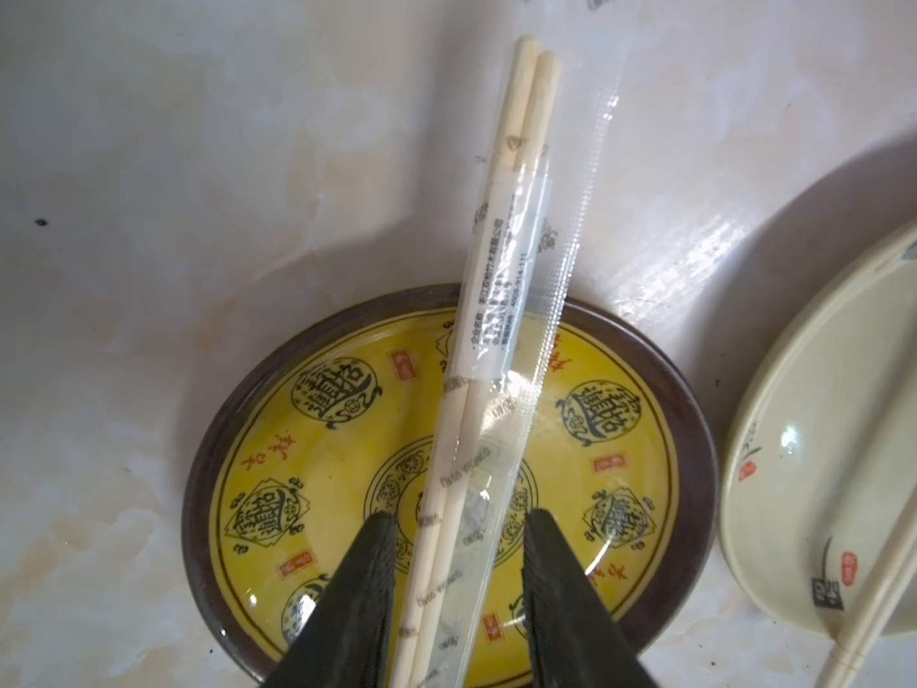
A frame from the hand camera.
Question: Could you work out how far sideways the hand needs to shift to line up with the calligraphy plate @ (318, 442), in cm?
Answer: 4 cm left

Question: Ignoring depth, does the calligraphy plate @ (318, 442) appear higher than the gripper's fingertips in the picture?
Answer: yes

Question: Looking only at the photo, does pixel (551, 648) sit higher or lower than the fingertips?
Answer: lower

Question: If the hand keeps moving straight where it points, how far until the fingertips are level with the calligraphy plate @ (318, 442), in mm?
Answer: 30 mm

